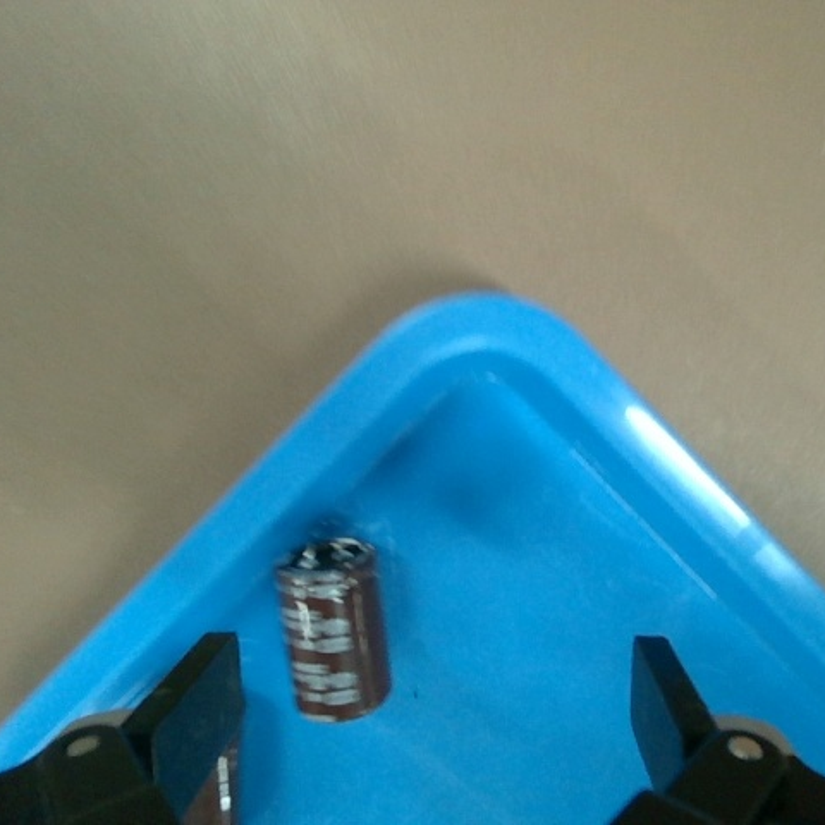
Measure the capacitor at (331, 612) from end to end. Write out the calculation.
Real size ≈ 4.8 cm
Edge pixels: (323, 542), (345, 719)
Size in the image = √((345 − 323)² + (719 − 542)²) = 178 px
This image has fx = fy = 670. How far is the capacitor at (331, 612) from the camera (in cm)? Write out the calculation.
Depth = focal length × real size ÷ size in the image = 670 × 4.8 ÷ 178 = 18.1 cm
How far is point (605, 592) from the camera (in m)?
0.211
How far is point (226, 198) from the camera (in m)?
0.194
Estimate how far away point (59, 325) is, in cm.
20.1
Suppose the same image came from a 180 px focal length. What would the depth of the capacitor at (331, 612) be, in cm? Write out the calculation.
Depth = focal length × real size ÷ size in the image = 180 × 4.8 ÷ 178 = 4.9 cm
